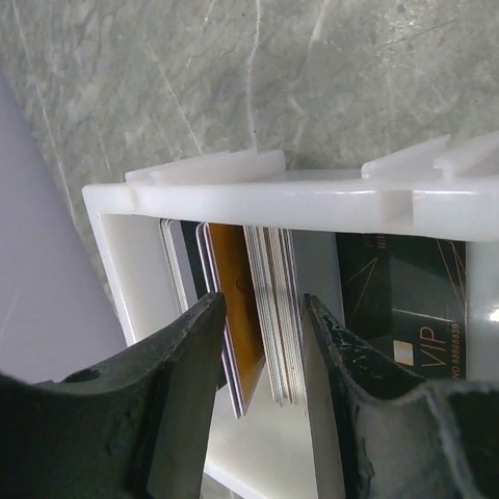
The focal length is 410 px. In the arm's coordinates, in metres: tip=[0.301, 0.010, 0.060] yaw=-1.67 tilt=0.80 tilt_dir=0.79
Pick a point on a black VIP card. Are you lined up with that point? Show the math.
Black VIP card: at (401, 281)
Going straight down, the gripper lands at: (293, 297)
Error right in the image: about 0.028 m
Error up in the image: about 0.003 m
Image right, in the arm's axes = (cos(yaw), sin(yaw)) = (cos(-1.67), sin(-1.67)) = (-0.099, -0.995)
Image up, in the arm's axes = (-sin(yaw), cos(yaw)) = (0.995, -0.099)
Move = error right * image right + error up * image up = 0.028 * (-0.099, -0.995) + 0.003 * (0.995, -0.099) = (0.000, -0.028) m
New position = tip + move = (0.301, 0.010) + (0.000, -0.028) = (0.301, -0.018) m
Length of the move = sqrt(0.000^2 + (-0.028)^2) = 0.028 m
Lined up (within 0.02 m)? 0.028 >= 0.02, so no
